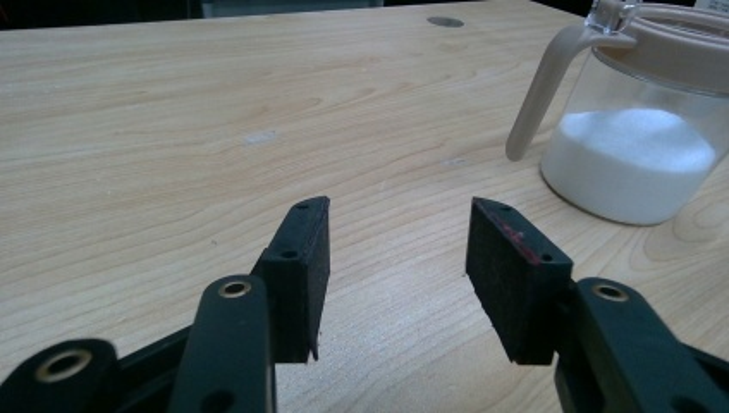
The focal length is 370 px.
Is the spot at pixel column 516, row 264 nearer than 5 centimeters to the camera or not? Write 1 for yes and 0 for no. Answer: 0
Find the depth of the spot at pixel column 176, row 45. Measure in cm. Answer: 35.5
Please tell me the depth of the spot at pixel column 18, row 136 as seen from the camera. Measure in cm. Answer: 22.4
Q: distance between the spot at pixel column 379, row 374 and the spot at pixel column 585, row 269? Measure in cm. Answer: 11.4
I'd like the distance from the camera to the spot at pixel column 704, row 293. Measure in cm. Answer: 17.1
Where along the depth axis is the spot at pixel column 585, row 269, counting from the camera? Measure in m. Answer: 0.177
